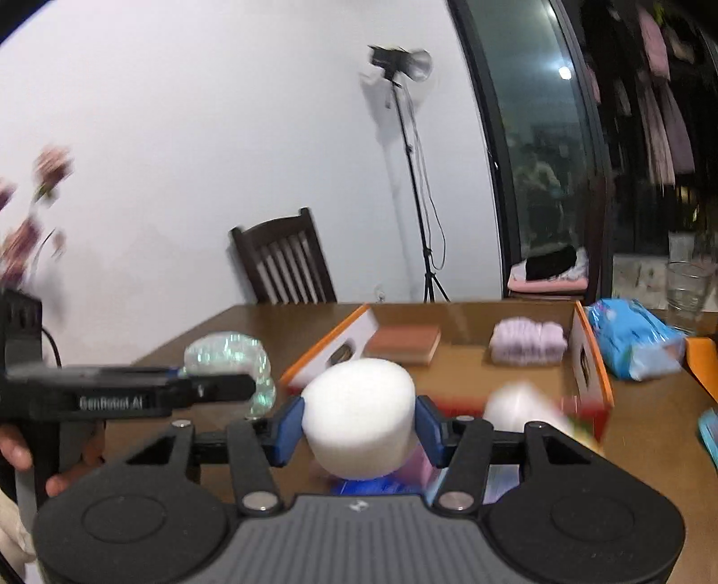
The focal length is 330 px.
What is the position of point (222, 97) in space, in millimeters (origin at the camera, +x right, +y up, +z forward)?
(-458, 759, 853)

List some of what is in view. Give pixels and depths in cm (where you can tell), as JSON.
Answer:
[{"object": "wooden chair", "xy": [282, 265], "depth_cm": 110.0}, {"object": "white foam cylinder", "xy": [359, 418], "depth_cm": 12.4}, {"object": "box", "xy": [592, 364], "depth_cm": 27.0}, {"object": "light stand", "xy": [413, 179], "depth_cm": 160.7}, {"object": "blue tissue pack", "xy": [633, 341], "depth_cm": 29.8}, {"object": "glass", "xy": [686, 287]}]

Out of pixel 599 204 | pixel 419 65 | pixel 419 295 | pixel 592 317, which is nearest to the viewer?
pixel 592 317

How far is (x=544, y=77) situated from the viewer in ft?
4.045

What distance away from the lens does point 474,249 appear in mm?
1778

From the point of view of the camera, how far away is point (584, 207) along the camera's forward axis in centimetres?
149.4

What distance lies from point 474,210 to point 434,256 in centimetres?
35.8

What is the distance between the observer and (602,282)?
1.517 meters

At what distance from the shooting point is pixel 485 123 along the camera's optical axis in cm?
148.2

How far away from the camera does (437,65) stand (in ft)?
4.519

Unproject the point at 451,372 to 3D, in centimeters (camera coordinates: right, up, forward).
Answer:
(11.8, -6.1, 41.9)

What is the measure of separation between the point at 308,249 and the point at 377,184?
76.6 cm

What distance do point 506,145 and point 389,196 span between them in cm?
75.2

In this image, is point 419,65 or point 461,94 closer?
point 419,65

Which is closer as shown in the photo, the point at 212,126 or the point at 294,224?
the point at 212,126

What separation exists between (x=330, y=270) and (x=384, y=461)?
1343 millimetres

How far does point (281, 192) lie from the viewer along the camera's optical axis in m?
1.139

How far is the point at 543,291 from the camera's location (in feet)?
4.385
